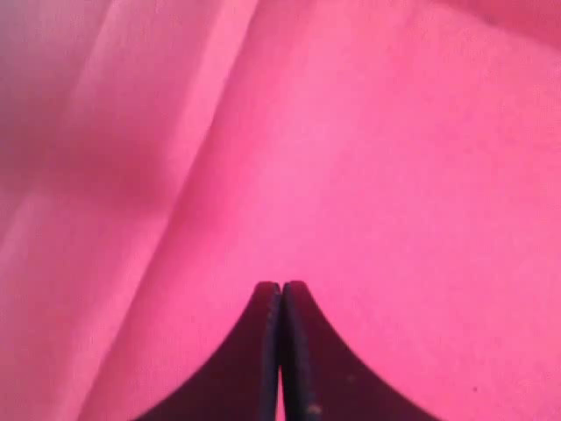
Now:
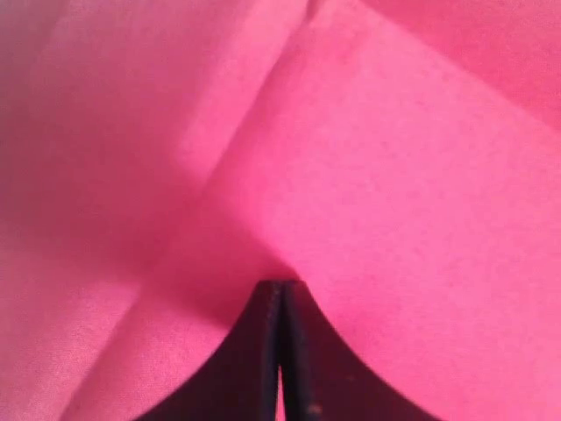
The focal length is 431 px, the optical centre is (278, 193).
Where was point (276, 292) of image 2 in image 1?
on the gripper
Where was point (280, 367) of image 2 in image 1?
on the gripper
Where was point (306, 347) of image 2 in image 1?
on the gripper
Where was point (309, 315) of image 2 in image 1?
on the gripper
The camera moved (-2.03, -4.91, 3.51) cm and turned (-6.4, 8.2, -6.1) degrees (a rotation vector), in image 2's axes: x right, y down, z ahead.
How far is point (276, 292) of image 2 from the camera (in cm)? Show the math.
Match in image 1: it moves with the camera, so can't triangulate
Depth by eye ~ 10.7 cm
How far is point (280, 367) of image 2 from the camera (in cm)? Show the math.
Match in image 1: it moves with the camera, so can't triangulate
Depth by eye ~ 10.4 cm
